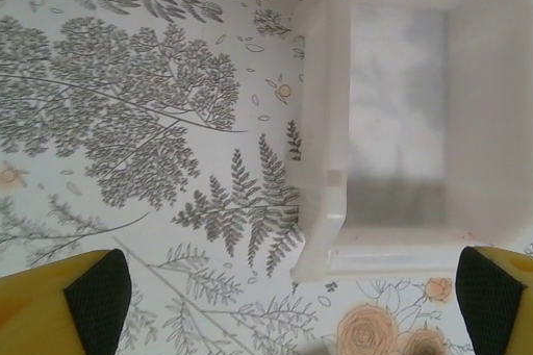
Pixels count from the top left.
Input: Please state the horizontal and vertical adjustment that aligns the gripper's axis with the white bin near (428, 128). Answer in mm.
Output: right 94; down 52
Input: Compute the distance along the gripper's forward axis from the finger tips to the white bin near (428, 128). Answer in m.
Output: 0.172
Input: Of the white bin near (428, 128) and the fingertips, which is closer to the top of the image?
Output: the white bin near (428, 128)
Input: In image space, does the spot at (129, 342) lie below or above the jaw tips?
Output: below
